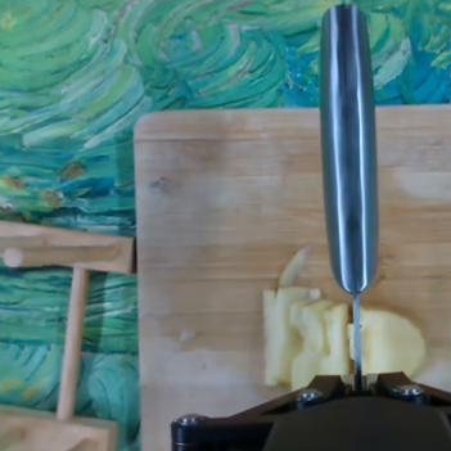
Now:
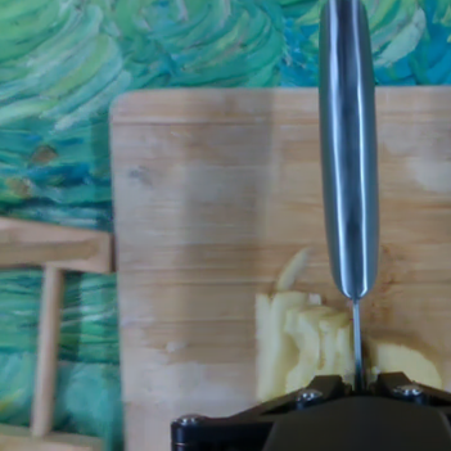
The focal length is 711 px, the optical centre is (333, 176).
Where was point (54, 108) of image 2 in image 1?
[84, 129]
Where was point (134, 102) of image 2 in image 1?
[155, 121]
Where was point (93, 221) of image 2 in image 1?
[116, 227]
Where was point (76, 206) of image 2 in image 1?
[101, 214]
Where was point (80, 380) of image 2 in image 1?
[100, 369]
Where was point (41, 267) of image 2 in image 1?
[70, 268]
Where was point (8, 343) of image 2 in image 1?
[36, 336]
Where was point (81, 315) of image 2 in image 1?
[103, 311]
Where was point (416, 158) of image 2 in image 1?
[403, 168]
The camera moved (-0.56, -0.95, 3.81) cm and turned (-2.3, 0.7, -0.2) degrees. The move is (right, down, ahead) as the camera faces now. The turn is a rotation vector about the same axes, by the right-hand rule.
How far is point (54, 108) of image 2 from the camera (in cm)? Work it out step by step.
In image 1: (84, 129)
Lens distortion: too large to triangulate
Estimated depth ~ 32.9 cm
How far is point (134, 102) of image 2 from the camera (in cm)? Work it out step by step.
In image 1: (155, 121)
Lens distortion: too large to triangulate
Estimated depth ~ 31.0 cm
